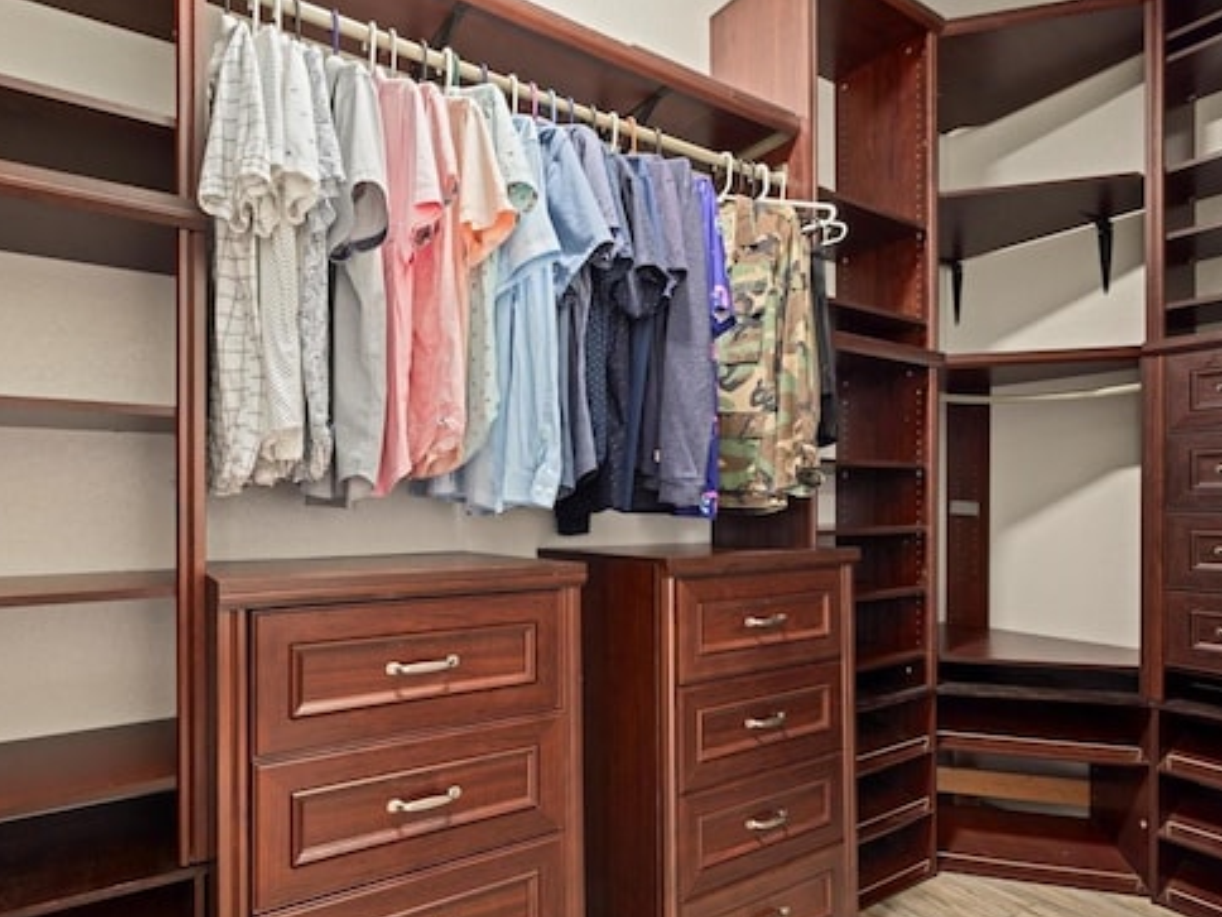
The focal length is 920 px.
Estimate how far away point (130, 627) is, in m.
1.740
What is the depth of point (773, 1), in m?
2.313
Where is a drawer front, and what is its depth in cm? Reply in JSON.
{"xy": [402, 807], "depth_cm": 149.3}
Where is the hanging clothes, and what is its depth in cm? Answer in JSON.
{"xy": [357, 289], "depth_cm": 153.4}
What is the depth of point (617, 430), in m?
1.867
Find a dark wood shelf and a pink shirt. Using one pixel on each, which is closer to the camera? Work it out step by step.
Dark wood shelf: pixel (1033, 847), depth ≈ 258.8 cm
Pink shirt: pixel (405, 258), depth ≈ 157.4 cm
Compare the depths: 157.4 < 258.8
Answer: pink shirt
